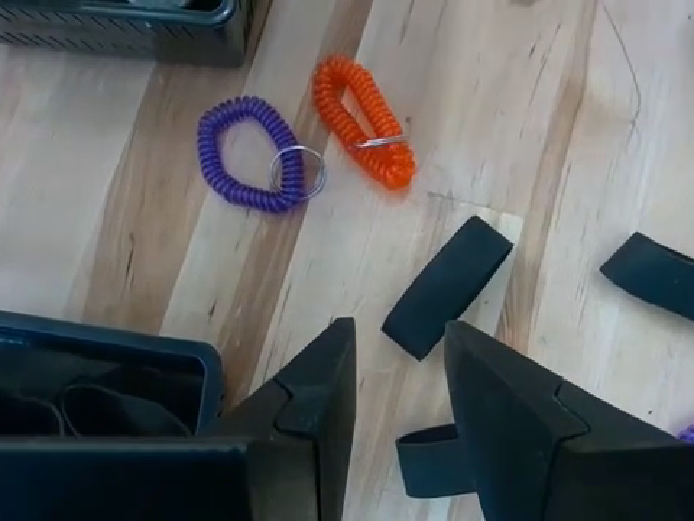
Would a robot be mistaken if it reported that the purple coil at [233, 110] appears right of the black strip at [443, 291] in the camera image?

yes

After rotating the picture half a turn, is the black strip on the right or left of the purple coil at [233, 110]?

left

